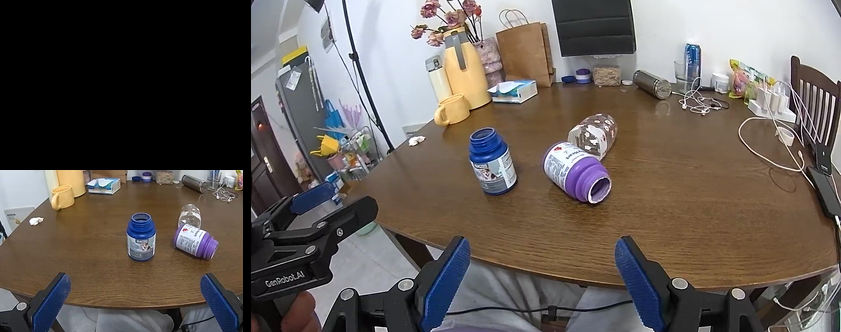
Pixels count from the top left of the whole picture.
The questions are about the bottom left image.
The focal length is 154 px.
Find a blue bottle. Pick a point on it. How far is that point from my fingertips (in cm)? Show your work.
Where the fingertips would meet: pixel (134, 269), depth ≈ 13.1 cm
Blue bottle: pixel (141, 237), depth ≈ 30.7 cm
Forward = object depth - fingertip depth = 30.7 - 13.1 = 17.6 cm
Right of the fingertips ≈ 1.4 cm
Down from the fingertips ≈ -1.8 cm
Distance = √(forward² + right² + down²) = √(17.6² + 1.4² + (-1.8)²) = 17.7 cm
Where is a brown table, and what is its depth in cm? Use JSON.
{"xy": [86, 245], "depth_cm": 39.7}
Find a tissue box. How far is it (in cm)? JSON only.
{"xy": [104, 185], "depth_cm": 66.0}
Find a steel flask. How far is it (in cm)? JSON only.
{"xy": [194, 183], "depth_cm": 72.2}
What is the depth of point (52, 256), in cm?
35.6
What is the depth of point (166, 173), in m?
0.799
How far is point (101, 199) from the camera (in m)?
0.662
